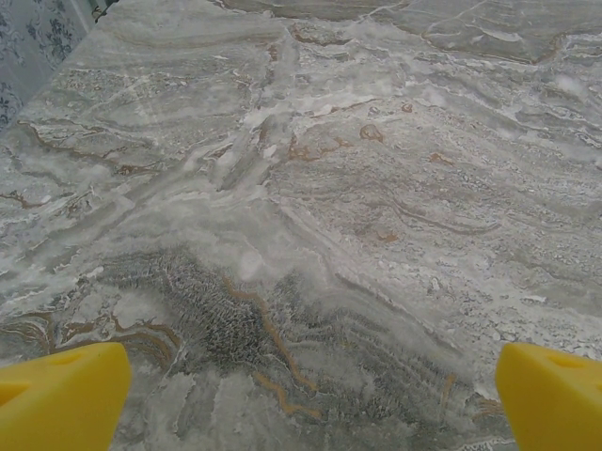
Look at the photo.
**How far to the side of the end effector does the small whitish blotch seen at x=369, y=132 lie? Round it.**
My estimate is 4 centimetres to the right.

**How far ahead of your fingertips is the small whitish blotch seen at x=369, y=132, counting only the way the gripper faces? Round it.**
That'd be 16 centimetres.

